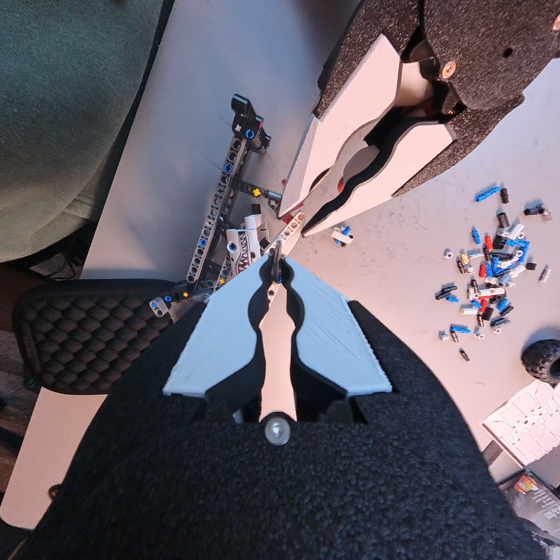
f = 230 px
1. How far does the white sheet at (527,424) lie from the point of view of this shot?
0.337 metres
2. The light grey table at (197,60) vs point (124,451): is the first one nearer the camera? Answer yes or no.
No
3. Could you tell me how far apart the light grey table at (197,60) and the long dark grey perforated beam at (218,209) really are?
0.143 metres
